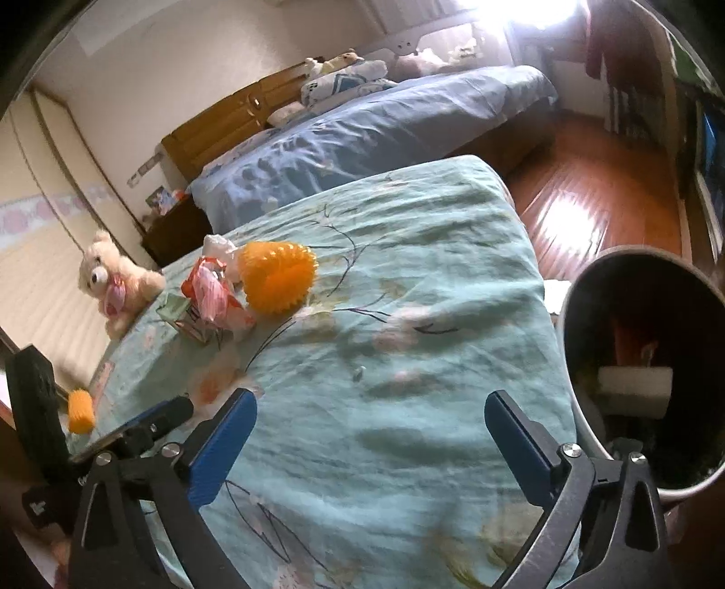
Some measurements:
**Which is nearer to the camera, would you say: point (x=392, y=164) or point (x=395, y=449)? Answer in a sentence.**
Between point (x=395, y=449) and point (x=392, y=164), the nearer to the camera turns out to be point (x=395, y=449).

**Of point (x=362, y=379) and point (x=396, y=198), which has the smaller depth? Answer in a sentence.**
The nearer to the camera, of point (x=362, y=379) and point (x=396, y=198), is point (x=362, y=379).

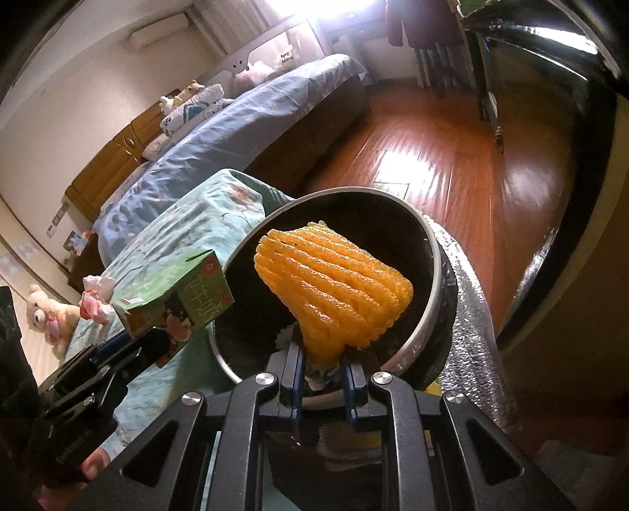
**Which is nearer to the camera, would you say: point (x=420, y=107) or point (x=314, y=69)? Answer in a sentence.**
Between point (x=314, y=69) and point (x=420, y=107), the nearer to the camera turns out to be point (x=314, y=69).

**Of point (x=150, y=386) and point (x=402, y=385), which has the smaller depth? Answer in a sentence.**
The nearer to the camera, of point (x=150, y=386) and point (x=402, y=385), is point (x=402, y=385).

